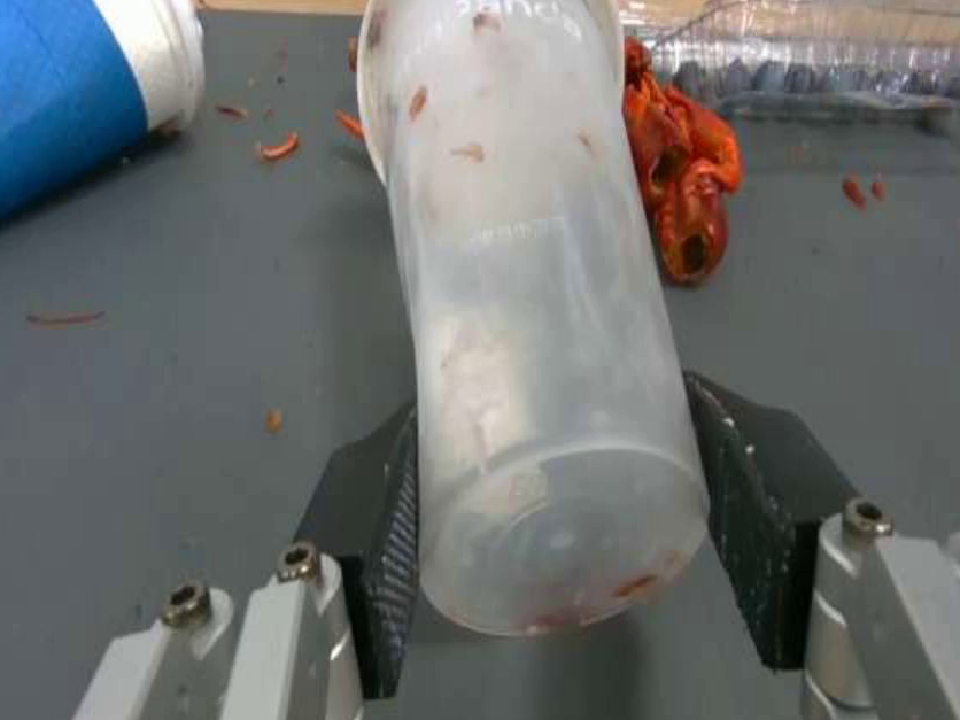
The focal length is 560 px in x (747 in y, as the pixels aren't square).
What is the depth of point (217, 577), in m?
0.130
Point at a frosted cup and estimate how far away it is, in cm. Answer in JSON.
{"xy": [564, 497], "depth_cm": 9.3}
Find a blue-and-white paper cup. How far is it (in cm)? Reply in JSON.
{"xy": [78, 52], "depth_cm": 19.5}
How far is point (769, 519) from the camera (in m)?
0.084
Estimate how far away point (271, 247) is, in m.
0.208
